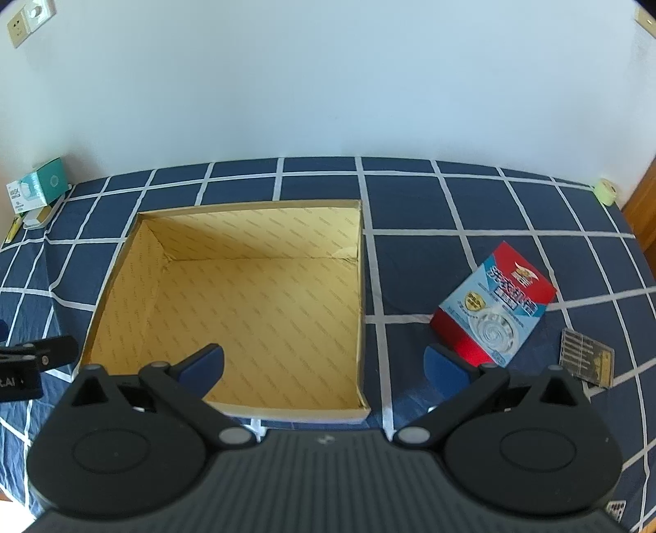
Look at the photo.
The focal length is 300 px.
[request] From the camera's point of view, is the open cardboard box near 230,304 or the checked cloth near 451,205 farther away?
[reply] checked cloth
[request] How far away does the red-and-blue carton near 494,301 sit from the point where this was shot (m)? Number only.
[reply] 0.334
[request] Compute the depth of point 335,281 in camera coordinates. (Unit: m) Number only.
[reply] 0.418
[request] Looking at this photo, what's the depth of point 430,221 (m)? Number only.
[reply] 0.477
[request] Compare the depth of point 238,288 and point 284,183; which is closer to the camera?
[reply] point 238,288
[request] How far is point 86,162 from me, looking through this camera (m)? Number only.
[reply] 0.565
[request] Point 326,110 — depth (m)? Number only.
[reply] 0.500
